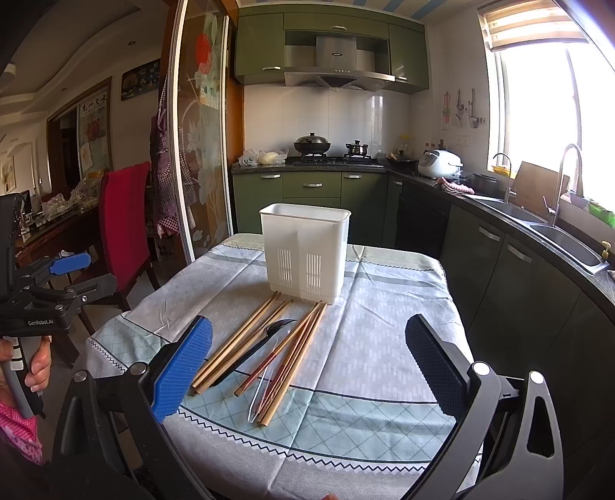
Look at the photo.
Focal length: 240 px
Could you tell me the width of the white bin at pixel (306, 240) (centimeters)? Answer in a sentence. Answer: The white bin at pixel (306, 240) is roughly 13.9cm across.
